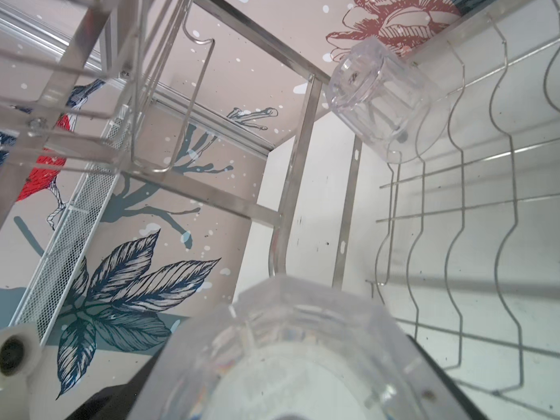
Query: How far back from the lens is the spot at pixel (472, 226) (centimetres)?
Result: 23.9
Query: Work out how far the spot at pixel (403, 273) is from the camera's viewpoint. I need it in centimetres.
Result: 28.6
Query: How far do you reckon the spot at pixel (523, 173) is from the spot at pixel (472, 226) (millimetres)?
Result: 56
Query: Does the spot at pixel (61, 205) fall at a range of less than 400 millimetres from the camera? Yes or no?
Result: No
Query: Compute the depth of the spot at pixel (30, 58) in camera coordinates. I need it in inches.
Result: 22.5
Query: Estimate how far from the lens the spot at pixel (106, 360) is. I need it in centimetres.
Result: 59.4
